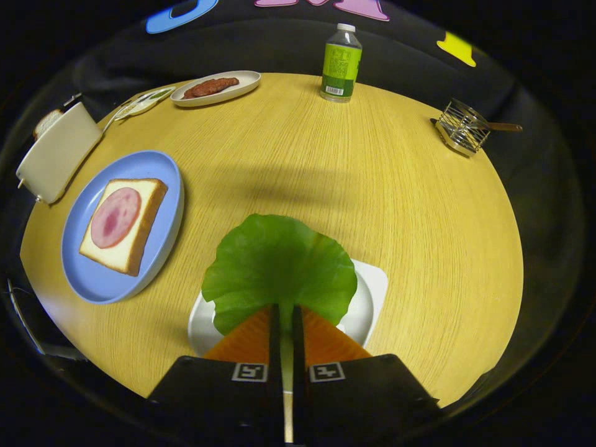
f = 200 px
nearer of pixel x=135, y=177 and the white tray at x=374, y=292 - the white tray at x=374, y=292
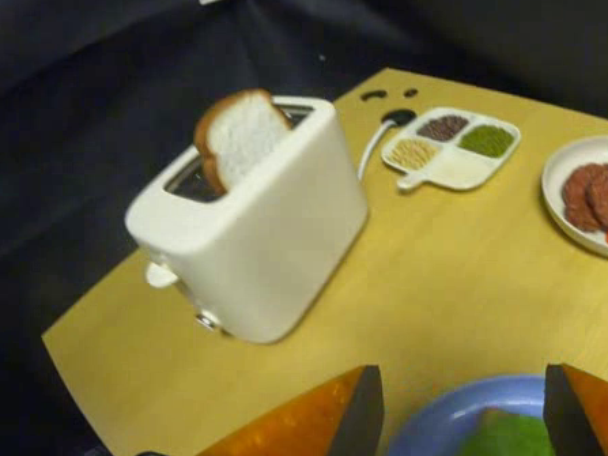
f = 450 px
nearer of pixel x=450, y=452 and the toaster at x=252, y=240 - pixel x=450, y=452
